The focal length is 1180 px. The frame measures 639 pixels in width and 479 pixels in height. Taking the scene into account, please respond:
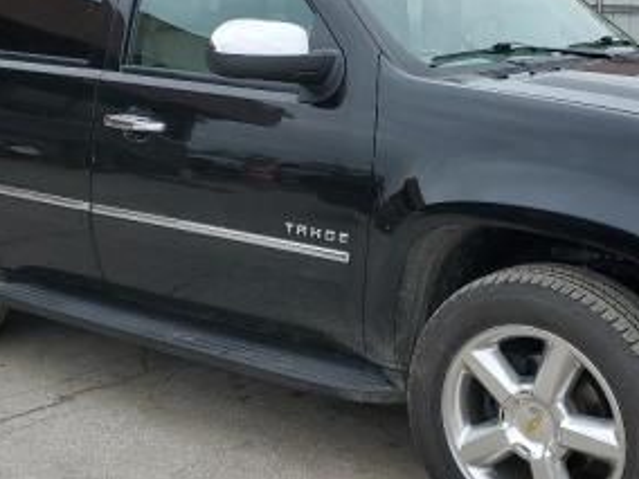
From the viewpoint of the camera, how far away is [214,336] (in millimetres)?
3917

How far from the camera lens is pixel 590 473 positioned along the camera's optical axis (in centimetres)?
327

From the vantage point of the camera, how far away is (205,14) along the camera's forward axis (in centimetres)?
395

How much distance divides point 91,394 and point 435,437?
1.72m

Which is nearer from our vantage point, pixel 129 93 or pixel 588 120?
pixel 588 120

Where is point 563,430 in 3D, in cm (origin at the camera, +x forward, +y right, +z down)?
(308, 64, 50)

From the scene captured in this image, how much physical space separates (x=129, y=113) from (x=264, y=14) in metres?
0.59

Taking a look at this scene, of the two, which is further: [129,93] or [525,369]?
[129,93]

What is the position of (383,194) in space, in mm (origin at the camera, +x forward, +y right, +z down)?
(3371, 184, -129)

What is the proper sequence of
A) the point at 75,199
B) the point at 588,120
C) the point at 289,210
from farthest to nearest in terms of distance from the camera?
the point at 75,199 > the point at 289,210 > the point at 588,120

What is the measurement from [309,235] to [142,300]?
893 mm

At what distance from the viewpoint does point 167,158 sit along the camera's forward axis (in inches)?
153

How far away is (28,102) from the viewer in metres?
4.37

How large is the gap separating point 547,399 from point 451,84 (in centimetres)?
92

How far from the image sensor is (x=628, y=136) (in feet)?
9.74

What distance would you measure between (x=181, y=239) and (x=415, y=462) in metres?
1.07

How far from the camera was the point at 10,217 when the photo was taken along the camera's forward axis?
4546mm

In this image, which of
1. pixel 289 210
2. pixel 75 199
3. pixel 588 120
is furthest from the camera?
pixel 75 199

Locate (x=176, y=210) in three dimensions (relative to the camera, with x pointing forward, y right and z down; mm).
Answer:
(3901, -466, -97)

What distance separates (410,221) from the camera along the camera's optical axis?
332 centimetres

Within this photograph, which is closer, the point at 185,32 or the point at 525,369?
the point at 525,369

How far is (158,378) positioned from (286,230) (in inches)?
53.2

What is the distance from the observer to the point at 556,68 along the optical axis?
3.63 metres
